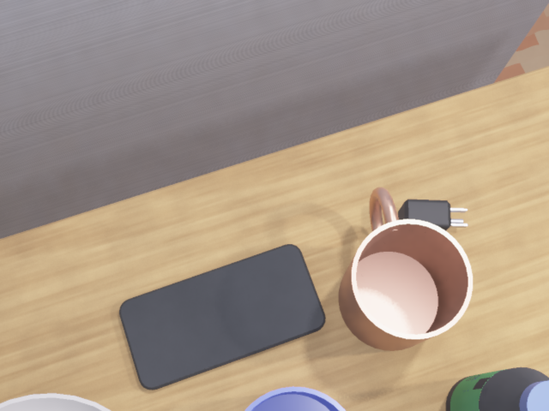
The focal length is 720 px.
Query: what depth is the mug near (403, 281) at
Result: 583 mm
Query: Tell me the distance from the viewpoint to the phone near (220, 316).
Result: 570 mm
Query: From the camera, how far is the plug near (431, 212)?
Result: 568 mm
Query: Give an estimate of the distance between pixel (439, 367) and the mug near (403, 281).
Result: 73 mm
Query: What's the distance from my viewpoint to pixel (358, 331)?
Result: 551 mm
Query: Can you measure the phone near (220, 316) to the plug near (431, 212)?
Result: 185 mm
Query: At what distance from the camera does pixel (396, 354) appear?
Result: 571 mm
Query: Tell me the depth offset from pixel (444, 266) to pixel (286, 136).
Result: 850 mm
